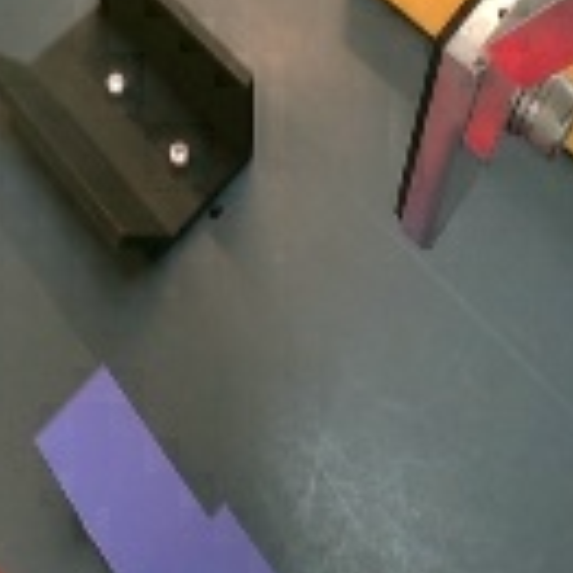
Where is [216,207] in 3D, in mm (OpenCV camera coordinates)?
(-36, -30, 346)

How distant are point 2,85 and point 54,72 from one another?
1.82 inches

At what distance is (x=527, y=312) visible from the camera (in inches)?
13.18

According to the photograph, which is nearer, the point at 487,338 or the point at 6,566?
the point at 6,566

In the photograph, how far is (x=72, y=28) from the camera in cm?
37.3

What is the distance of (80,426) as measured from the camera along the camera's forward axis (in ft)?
0.76

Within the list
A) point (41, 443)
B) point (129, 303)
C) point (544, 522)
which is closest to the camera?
point (41, 443)

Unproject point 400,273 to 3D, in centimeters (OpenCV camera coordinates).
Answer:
(5.5, -0.5, 33.8)

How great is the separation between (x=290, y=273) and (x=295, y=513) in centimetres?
8.6

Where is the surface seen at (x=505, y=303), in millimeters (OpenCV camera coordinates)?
(104, 5, 336)

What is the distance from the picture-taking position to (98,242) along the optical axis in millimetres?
335

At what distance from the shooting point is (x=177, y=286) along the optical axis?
329 mm

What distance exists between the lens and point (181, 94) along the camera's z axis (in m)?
0.36

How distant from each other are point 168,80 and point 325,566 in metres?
0.20

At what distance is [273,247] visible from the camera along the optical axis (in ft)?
1.11

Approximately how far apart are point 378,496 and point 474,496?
0.134ft

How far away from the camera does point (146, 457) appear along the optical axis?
23.1 centimetres

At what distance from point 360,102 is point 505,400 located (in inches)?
5.48

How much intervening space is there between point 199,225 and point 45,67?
114 millimetres

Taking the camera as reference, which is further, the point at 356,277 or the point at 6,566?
the point at 356,277

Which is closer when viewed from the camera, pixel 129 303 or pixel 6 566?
pixel 6 566

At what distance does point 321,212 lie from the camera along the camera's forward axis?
34.8 centimetres

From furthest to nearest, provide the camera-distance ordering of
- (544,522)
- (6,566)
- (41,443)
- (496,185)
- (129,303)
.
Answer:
1. (496,185)
2. (129,303)
3. (544,522)
4. (6,566)
5. (41,443)
